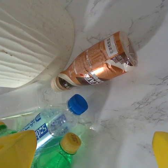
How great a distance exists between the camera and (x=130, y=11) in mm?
240

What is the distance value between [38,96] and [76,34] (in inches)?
6.06

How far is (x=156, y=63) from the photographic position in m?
0.200

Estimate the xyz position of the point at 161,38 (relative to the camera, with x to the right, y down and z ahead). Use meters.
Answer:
(0.118, -0.070, 0.202)

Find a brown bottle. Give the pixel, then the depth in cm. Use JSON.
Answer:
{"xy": [97, 61], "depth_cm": 19.1}

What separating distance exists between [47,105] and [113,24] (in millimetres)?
195

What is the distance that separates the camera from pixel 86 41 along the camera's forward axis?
28.5cm

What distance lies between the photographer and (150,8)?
0.220 m

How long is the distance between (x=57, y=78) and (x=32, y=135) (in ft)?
0.582

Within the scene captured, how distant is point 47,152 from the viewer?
22.6 centimetres

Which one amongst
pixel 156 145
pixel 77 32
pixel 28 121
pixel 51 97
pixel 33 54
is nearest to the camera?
pixel 156 145

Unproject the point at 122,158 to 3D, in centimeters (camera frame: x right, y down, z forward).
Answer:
(5.8, 11.4, 20.3)

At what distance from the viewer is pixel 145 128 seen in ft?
0.633

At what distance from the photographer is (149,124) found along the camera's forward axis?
191 millimetres

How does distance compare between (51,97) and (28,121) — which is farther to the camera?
(28,121)

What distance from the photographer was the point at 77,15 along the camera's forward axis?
1.023 ft

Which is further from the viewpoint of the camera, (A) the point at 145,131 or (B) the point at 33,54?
(B) the point at 33,54

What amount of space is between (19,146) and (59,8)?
10.78 inches
